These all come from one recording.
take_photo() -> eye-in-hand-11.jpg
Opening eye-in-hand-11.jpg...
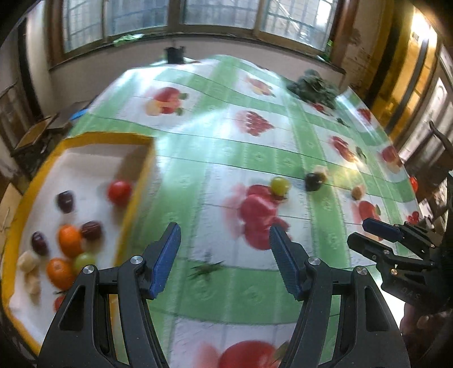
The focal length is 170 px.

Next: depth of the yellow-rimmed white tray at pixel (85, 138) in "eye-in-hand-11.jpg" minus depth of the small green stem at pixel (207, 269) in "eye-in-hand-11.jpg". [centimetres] ~3.7 cm
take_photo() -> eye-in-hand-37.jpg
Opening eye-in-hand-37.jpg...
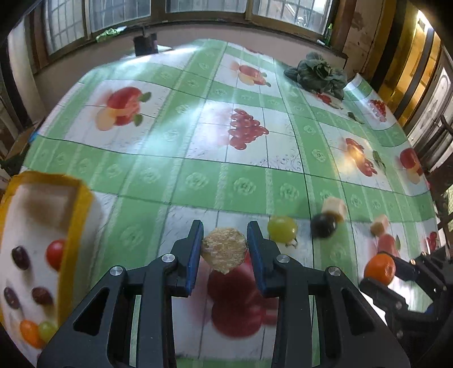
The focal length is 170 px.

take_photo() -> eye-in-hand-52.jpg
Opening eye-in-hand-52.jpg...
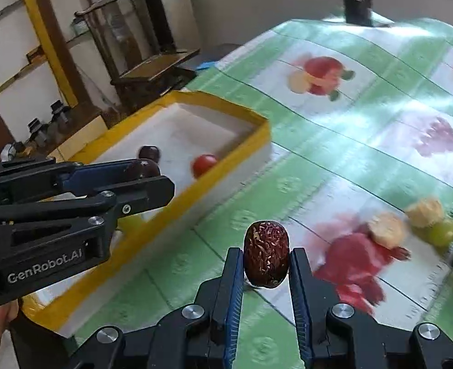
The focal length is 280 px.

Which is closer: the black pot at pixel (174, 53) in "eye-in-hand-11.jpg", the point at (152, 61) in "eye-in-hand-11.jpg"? the black pot at pixel (174, 53) in "eye-in-hand-11.jpg"
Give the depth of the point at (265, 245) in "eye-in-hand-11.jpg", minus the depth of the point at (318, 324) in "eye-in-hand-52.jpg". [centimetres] 10.8 cm
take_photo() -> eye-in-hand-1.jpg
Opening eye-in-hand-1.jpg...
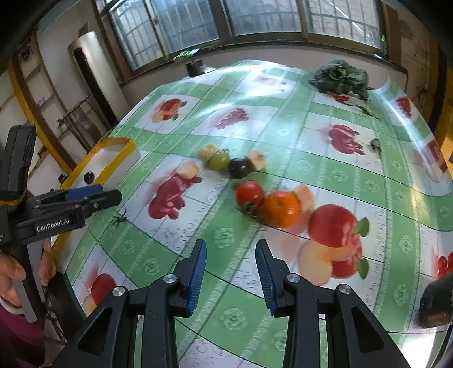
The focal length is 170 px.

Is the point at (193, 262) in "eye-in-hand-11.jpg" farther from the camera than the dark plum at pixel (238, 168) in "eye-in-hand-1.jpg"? no
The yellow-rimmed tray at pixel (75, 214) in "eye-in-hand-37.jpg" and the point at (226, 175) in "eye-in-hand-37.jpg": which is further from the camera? the point at (226, 175) in "eye-in-hand-37.jpg"
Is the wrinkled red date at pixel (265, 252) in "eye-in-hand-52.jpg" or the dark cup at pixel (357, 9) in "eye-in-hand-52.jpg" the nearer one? the wrinkled red date
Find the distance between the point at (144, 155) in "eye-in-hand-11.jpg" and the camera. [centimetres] ~21.8 cm
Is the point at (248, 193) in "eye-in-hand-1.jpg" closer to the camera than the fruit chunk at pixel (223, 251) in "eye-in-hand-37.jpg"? no
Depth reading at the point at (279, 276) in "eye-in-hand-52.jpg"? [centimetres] ~11.2 cm
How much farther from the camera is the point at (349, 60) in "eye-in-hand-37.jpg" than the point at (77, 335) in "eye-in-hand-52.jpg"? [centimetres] 62.8 cm
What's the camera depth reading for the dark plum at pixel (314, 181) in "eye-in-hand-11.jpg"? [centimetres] ~22.5 cm
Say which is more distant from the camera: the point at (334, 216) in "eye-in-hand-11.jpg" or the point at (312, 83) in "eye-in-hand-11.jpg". the point at (312, 83) in "eye-in-hand-11.jpg"
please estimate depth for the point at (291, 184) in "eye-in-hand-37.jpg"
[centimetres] ~18.7 cm
